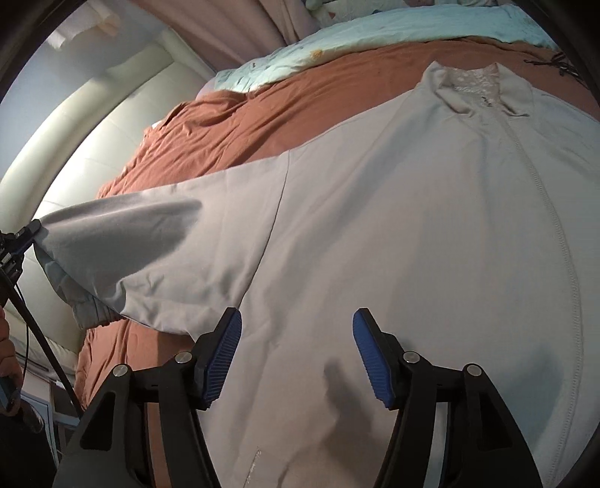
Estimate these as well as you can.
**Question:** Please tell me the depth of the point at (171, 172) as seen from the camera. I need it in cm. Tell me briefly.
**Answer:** The estimated depth of the point at (171, 172) from the camera is 50.3 cm.

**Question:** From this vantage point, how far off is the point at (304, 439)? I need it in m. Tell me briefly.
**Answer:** In this image, the depth of the point at (304, 439) is roughly 0.154 m.

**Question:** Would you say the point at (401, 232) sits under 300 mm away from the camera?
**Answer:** Yep.

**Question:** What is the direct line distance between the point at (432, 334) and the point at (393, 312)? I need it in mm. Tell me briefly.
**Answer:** The real-world distance between the point at (432, 334) and the point at (393, 312) is approximately 38 mm.

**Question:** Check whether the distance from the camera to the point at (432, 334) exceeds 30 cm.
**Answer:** Nope.

